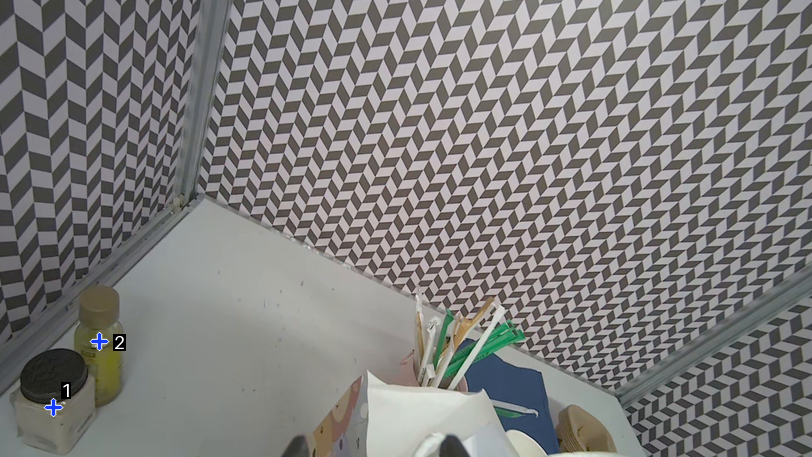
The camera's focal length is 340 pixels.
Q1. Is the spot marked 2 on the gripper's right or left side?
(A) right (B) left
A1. (B)

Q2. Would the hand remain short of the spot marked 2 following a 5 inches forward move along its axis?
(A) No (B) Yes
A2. (B)

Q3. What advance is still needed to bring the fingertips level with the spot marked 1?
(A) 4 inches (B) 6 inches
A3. (B)

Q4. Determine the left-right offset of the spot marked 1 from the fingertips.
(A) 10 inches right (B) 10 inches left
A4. (B)

